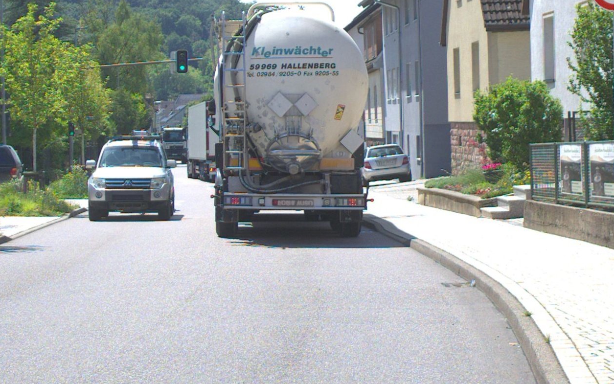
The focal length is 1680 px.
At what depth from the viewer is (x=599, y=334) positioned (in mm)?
12529

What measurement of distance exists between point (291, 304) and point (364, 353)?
374 cm

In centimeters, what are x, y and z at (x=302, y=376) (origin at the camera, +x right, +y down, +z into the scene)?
(-3, 123, 1121)

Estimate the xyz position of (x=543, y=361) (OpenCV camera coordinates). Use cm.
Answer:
(169, 120, 1200)

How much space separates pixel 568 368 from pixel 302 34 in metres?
16.0

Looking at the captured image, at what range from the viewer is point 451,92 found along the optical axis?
2361 inches

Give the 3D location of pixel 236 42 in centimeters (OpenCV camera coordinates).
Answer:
(-125, -261, 2935)

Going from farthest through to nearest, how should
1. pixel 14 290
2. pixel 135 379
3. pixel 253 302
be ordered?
pixel 14 290
pixel 253 302
pixel 135 379

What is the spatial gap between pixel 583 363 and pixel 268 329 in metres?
3.79

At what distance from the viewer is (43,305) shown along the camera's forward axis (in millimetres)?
15931

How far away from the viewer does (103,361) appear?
38.8 ft

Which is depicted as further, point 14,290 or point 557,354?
point 14,290

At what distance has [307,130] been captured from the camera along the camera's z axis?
1038 inches

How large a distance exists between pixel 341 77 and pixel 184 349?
46.6 ft

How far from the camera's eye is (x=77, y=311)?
1550cm

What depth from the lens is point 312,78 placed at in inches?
1036

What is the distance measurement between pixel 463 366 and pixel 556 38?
2695 cm

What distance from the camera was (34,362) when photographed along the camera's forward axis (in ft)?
38.6

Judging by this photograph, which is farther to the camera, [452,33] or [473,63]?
[452,33]

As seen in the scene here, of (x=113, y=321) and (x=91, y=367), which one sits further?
(x=113, y=321)

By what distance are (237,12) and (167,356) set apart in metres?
15.0

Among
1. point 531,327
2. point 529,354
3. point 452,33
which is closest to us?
point 529,354

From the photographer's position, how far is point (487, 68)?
48022 mm
